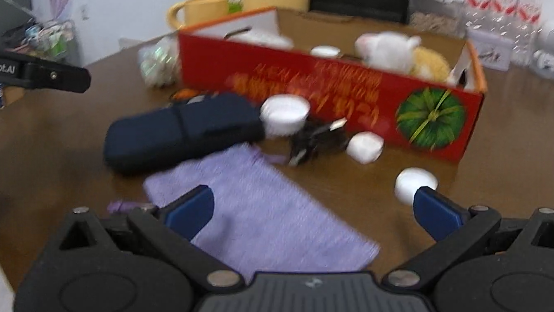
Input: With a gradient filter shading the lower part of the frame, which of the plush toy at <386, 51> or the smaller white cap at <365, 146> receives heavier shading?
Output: the smaller white cap
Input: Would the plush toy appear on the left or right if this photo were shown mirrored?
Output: left
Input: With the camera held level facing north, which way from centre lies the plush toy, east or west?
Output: east
